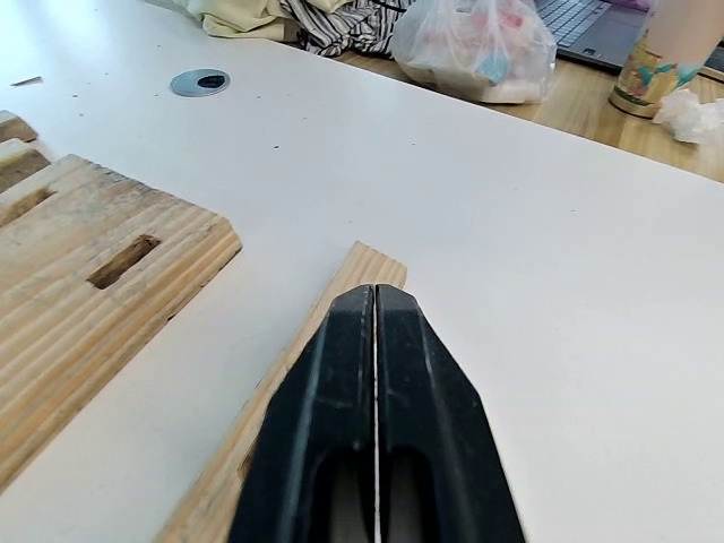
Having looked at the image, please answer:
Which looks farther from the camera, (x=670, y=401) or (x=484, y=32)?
(x=484, y=32)

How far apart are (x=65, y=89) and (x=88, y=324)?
0.340 metres

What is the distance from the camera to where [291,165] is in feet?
0.917

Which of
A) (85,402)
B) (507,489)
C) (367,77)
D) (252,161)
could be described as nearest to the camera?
(507,489)

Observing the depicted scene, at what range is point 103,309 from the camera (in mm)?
159

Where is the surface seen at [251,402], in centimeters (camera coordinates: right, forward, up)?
(-4.9, 14.4, -4.9)

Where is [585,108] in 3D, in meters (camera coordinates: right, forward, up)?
(0.240, 0.378, 0.197)

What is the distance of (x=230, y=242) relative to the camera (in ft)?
0.677

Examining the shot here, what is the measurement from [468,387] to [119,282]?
0.176 m

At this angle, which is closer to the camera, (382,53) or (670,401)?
(670,401)

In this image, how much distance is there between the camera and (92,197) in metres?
0.200

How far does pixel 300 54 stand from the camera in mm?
412

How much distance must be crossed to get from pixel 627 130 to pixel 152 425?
0.470 m

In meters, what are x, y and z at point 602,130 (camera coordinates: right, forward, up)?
(0.240, 0.351, 0.159)

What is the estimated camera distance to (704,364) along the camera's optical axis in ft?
0.610

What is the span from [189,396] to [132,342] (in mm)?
41

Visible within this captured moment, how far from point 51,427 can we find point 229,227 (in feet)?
0.404

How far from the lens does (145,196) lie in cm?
20.4

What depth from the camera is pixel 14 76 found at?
0.361 meters

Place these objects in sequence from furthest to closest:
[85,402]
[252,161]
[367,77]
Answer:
[367,77]
[252,161]
[85,402]

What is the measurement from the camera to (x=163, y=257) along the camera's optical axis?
0.179 m

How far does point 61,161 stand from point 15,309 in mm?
118

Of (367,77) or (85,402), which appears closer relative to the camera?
(85,402)
